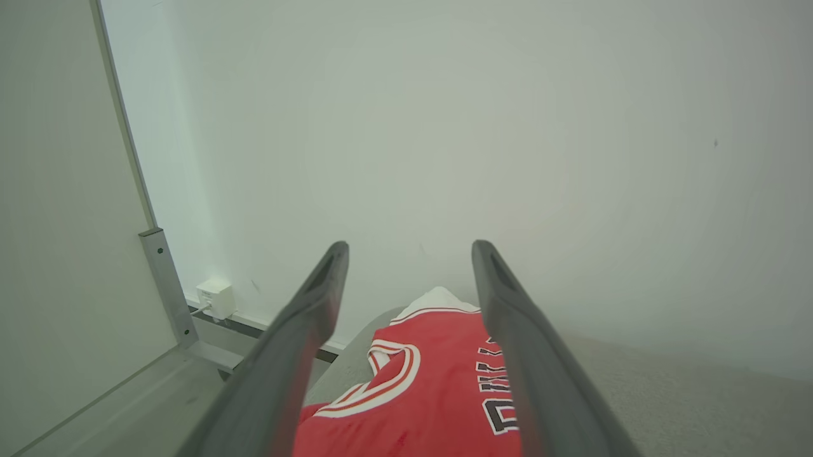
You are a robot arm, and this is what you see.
- For my lab report, what is the width of the small white box near 216,296? Tell me briefly.
- 10.2 cm
- What distance is the garment near 430,410 from the camera at? Tell me briefly.
- 25.6 cm, roughly.
